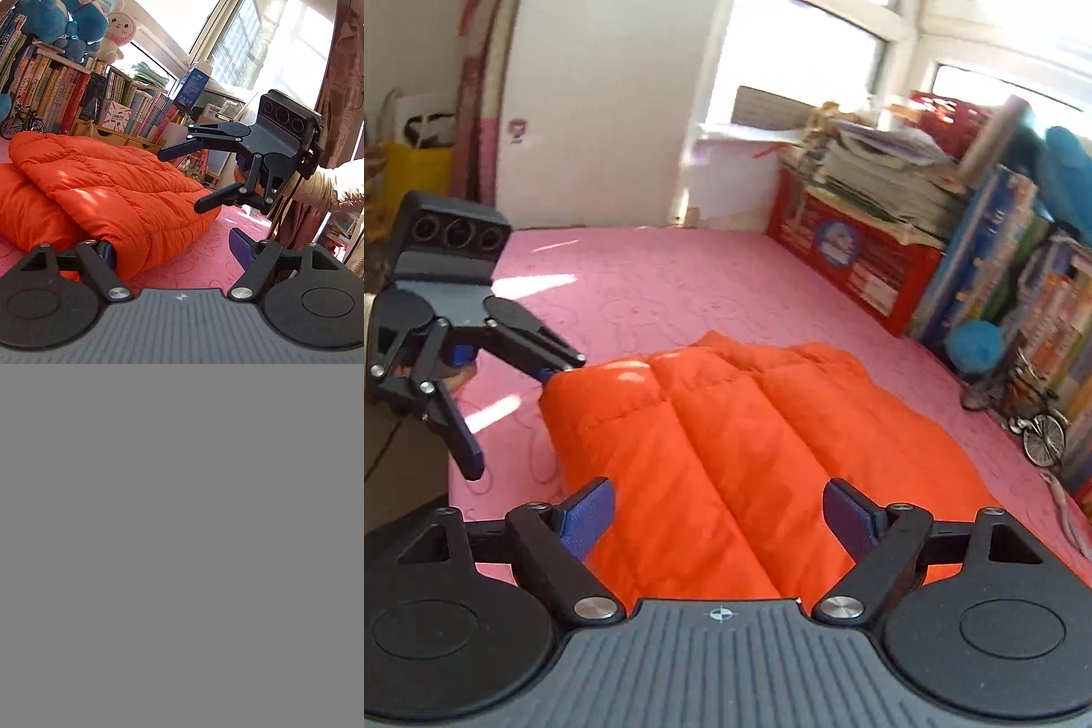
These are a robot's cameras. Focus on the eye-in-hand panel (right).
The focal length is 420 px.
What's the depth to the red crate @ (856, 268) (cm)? ~63.4 cm.
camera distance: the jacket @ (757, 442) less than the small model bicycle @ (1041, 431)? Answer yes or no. Yes.
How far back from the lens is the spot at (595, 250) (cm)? ~57.0 cm.
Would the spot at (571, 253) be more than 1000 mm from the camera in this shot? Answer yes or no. No.
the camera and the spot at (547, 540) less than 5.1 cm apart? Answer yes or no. No.
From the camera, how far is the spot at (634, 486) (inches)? ~7.8 in.
